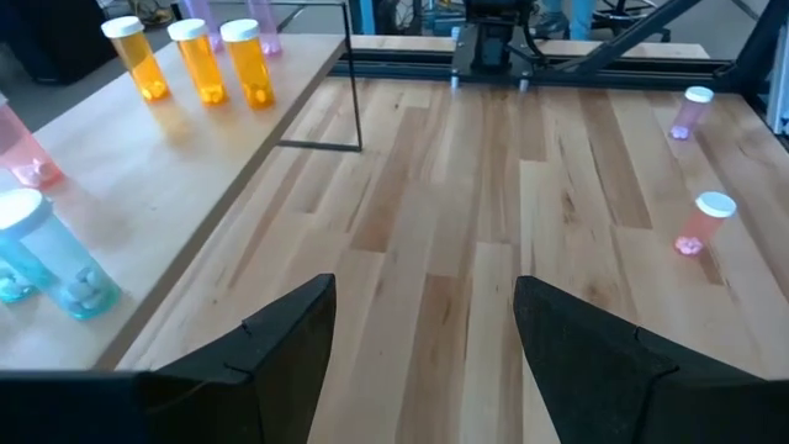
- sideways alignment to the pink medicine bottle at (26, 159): left by 24.9 centimetres
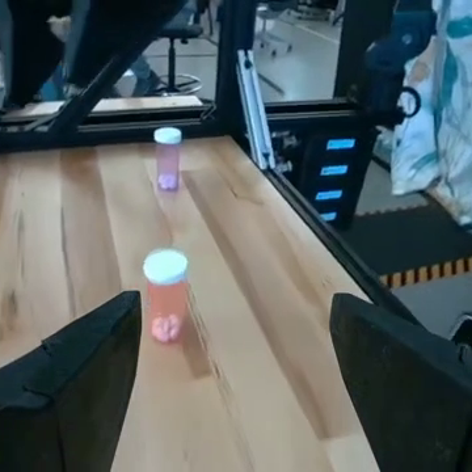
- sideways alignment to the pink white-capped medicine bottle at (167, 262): left by 3.4 centimetres
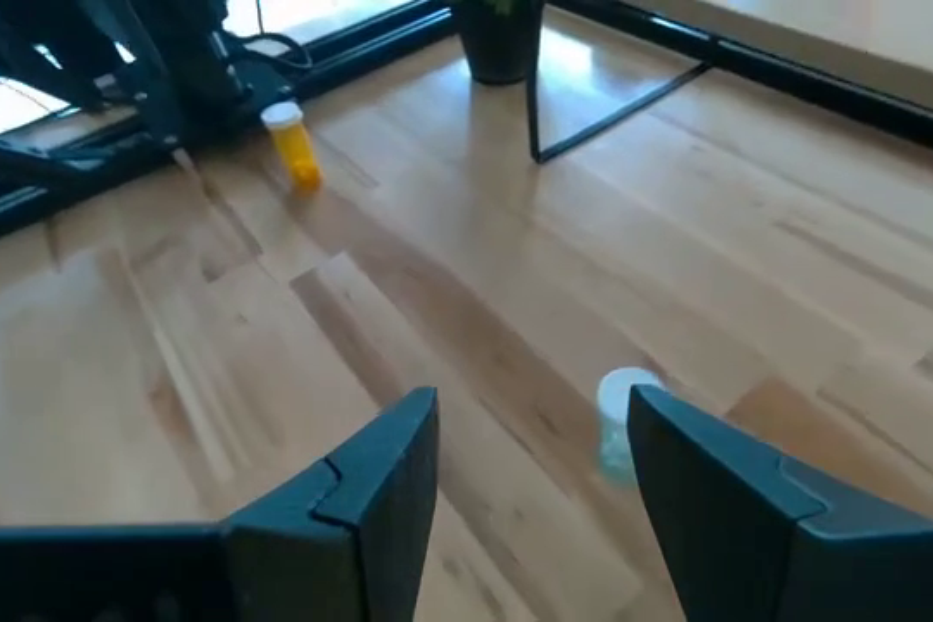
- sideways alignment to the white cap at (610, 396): right by 3.8 centimetres
